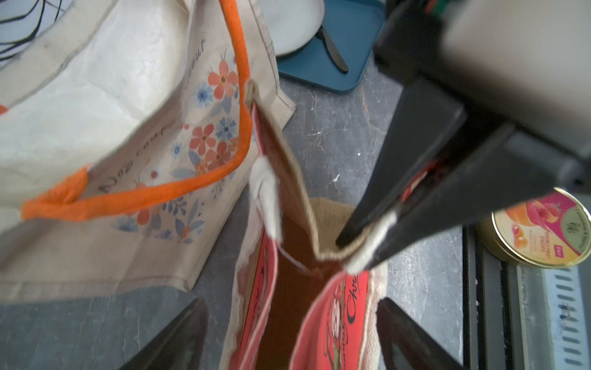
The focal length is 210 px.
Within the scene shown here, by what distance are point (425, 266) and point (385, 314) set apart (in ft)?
0.848

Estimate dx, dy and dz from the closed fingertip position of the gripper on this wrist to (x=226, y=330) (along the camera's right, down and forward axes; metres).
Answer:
(-0.095, 0.140, 0.198)

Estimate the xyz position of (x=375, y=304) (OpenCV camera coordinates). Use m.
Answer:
(0.100, 0.132, 0.250)

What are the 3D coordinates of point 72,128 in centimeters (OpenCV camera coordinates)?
(-22.7, -5.7, 21.1)

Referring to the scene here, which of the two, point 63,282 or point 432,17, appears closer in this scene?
point 432,17

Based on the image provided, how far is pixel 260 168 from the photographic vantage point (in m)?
0.100

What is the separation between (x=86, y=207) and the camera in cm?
12.4

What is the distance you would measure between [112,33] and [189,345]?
30.9cm

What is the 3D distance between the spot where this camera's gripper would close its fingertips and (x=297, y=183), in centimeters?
5.2

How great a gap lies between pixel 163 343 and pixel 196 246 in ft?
0.916

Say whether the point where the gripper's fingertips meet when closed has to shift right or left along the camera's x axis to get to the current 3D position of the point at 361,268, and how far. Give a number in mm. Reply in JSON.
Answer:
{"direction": "right", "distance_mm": 30}

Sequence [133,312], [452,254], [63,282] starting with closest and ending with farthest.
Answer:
[63,282] → [452,254] → [133,312]

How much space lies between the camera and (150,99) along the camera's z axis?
25.3cm

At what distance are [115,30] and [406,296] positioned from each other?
0.468 m

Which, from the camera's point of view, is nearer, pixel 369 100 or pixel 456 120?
pixel 456 120

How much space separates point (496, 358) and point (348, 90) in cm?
40.7

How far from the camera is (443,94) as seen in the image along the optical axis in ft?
0.227

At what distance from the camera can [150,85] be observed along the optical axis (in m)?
0.250

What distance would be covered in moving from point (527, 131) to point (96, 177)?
0.670 feet

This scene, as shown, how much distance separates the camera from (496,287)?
27.4 cm

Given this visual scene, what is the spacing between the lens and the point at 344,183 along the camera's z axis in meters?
0.336

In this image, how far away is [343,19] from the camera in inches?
16.95

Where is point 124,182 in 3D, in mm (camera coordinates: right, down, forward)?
(-162, -4, 198)

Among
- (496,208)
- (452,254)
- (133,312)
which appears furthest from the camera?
(133,312)

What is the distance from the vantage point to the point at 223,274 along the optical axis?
315 mm

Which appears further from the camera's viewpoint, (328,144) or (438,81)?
(328,144)

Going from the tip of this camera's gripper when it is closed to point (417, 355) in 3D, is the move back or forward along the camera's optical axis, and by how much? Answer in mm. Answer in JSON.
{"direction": "back", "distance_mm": 31}
